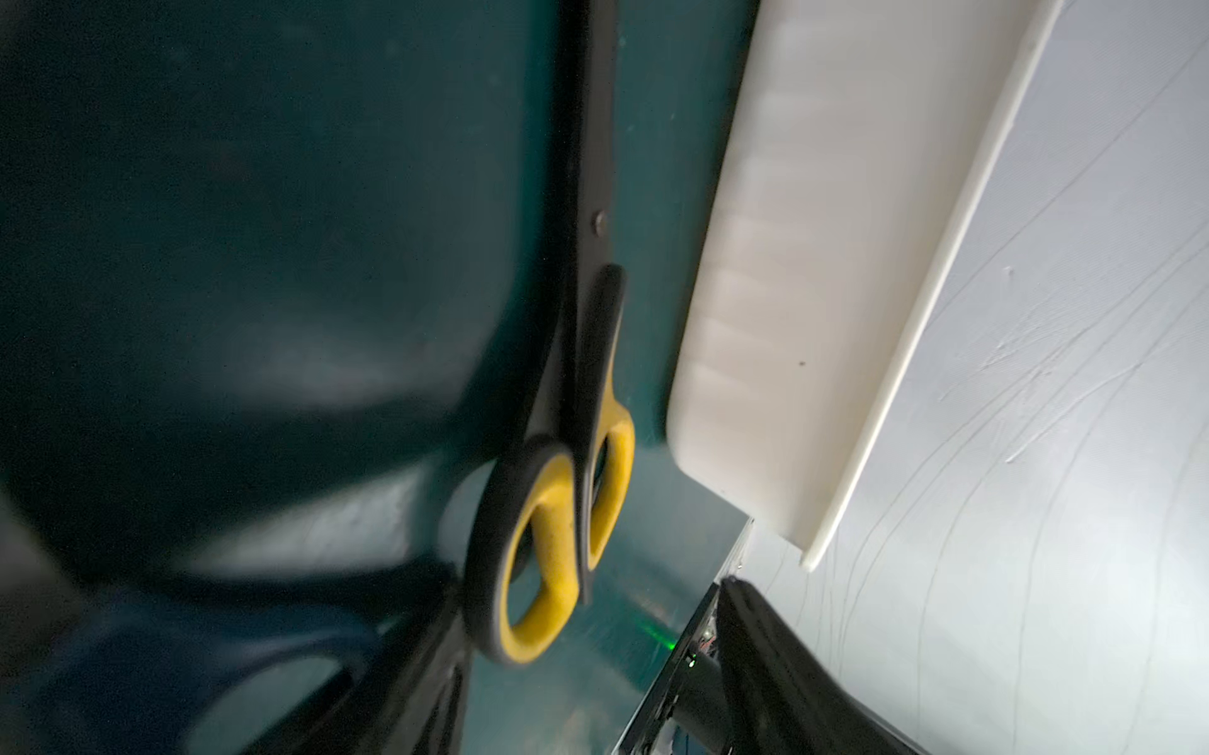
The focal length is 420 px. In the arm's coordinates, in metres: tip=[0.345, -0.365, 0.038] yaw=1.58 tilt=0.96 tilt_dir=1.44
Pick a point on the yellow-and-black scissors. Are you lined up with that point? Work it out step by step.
Yellow-and-black scissors: at (560, 478)
Spot straight below the gripper: (571, 585)
Offset right in the picture ≈ 0.000 m
Offset up in the picture ≈ 0.032 m
Picture right, in the arm's axes = (cos(yaw), sin(yaw)) = (cos(1.58), sin(1.58)) = (-0.009, 1.000)
Picture up, in the arm's axes = (-sin(yaw), cos(yaw)) = (-1.000, -0.009)
Move = offset right × picture right + offset up × picture up = 0.000 × (-0.009, 1.000) + 0.032 × (-1.000, -0.009) = (-0.032, 0.000) m
Goal = tip + move = (0.345, -0.365) + (-0.032, 0.000) = (0.313, -0.365) m
Distance to move = √((-0.032)² + 0.000²) = 0.032 m
Lined up (within 0.02 m)? 0.032 ≥ 0.02, so no
